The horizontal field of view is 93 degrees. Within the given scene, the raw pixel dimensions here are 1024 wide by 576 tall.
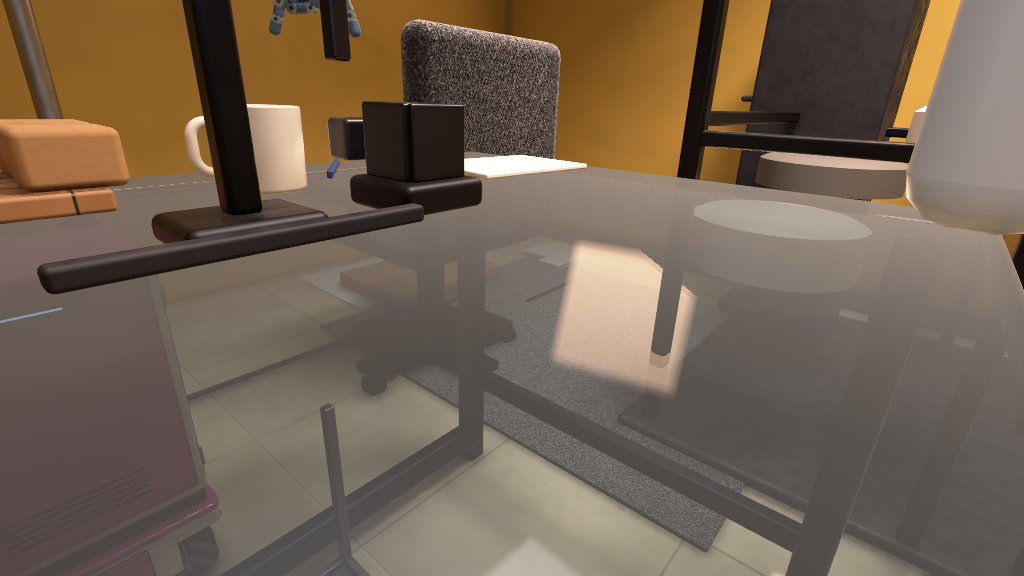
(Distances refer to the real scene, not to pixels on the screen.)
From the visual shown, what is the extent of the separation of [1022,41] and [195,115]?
2.339 meters

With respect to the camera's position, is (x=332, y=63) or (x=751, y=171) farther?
(x=332, y=63)

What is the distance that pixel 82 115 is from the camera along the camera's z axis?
1695 millimetres

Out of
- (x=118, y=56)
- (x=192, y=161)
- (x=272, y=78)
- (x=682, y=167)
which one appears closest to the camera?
(x=192, y=161)

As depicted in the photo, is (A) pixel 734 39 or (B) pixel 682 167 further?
(A) pixel 734 39

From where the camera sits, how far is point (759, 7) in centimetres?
220.0

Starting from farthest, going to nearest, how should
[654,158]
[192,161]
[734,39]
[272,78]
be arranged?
[654,158], [734,39], [272,78], [192,161]

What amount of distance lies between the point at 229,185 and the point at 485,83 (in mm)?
951

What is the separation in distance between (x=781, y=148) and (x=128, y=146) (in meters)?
2.151

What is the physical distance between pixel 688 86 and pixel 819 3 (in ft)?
2.875

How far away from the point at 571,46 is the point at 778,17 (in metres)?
1.367

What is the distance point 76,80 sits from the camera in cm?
166.1

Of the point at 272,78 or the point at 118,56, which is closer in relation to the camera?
the point at 118,56

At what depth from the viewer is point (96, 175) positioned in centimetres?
43.0

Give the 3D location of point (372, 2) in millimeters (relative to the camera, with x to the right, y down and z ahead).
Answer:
(-682, -1397, 2384)

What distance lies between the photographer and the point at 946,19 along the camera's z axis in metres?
1.827

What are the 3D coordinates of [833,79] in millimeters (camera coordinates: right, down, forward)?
(1086, -704, 1646)

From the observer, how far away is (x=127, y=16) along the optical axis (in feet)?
5.637

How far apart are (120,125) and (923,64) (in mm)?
3048

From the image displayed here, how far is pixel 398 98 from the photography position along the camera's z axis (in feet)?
8.636

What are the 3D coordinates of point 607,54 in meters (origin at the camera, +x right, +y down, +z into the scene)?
(0.532, -1.302, 2.717)

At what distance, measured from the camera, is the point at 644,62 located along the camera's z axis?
8.516 ft

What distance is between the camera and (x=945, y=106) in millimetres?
440
